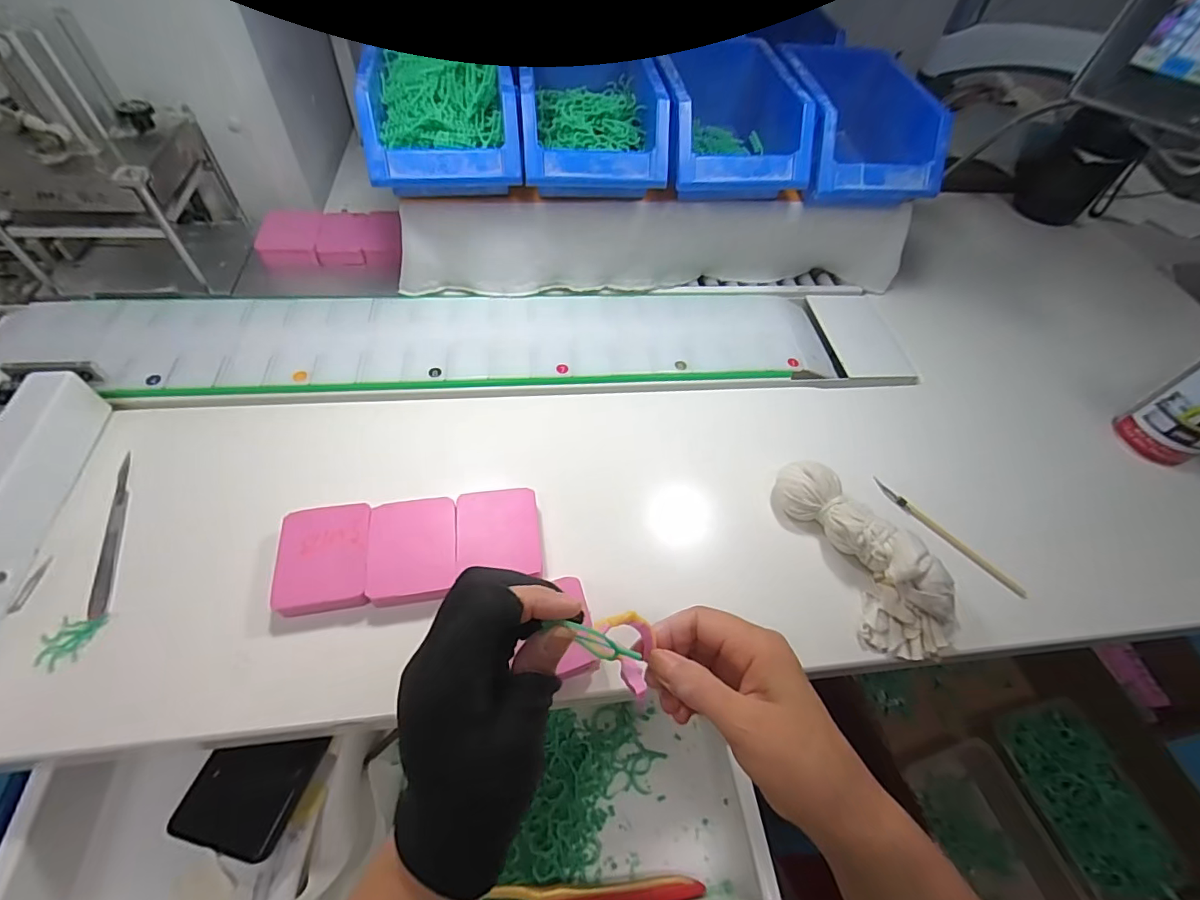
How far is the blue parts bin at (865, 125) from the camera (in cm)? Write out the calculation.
Edge pixels: (778, 48), (937, 194)
Actual size parallel to the image plane ≈ 21.5 cm
Size in pixels = sqrt((937 - 778)^2 + (194 - 48)^2) = 216 px
Focal length ≈ 510 px
Depth = focal length * actual size / size in pixels = 510 * 21.5 / 216 = 50.8 cm
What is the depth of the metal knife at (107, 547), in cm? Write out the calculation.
Edge pixels: (130, 454), (94, 620)
Actual size parallel to the image plane ≈ 12.0 cm
Size in pixels = sqrt((130 - 94)^2 + (620 - 454)^2) = 170 px
Depth = focal length * actual size / size in pixels = 510 * 12.0 / 170 = 36.0 cm
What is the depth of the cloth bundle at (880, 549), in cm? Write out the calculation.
Edge pixels: (808, 461), (937, 657)
Actual size parallel to the image plane ≈ 17.1 cm
Size in pixels = sqrt((937 - 808)^2 + (657 - 461)^2) = 235 px
Depth = focal length * actual size / size in pixels = 510 * 17.1 / 235 = 37.1 cm
